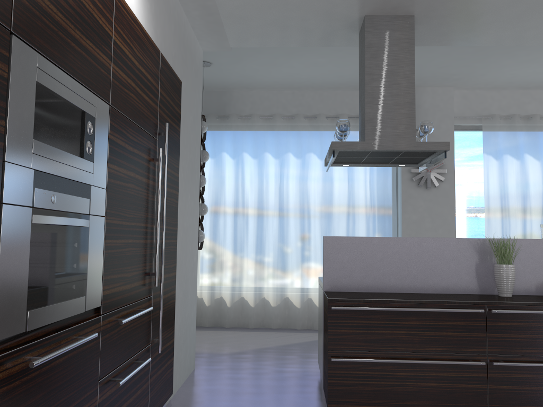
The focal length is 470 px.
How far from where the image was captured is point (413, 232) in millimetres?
6641

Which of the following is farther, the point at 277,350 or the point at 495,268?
the point at 277,350

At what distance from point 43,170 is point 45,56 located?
0.41 metres

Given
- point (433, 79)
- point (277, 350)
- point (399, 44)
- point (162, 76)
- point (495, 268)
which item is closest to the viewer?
point (162, 76)

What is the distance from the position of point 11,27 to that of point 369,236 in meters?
5.78

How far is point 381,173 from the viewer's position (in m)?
6.81

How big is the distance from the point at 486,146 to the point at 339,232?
97.2 inches

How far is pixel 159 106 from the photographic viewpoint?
310 cm

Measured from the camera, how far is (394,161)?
4555mm

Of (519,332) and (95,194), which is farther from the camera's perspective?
(519,332)

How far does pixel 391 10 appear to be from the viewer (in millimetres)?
3949

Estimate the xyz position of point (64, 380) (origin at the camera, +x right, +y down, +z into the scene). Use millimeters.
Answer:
(-810, 694, 1845)

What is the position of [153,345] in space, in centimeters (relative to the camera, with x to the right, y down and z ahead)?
(-76, 91, 302)

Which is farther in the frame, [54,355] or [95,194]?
[95,194]

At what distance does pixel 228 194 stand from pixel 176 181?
3311mm

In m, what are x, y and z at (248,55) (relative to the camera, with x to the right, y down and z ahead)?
(-0.27, -1.80, 5.73)

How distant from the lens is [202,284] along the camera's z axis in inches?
268

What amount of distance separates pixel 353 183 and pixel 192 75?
10.6 feet

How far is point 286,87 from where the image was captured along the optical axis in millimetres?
6899

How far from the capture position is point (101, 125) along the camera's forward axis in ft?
7.11

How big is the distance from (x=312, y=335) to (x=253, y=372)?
1.92m

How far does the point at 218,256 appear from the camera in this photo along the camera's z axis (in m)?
6.83

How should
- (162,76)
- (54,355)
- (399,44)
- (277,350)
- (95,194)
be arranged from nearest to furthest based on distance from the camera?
(54,355) → (95,194) → (162,76) → (399,44) → (277,350)
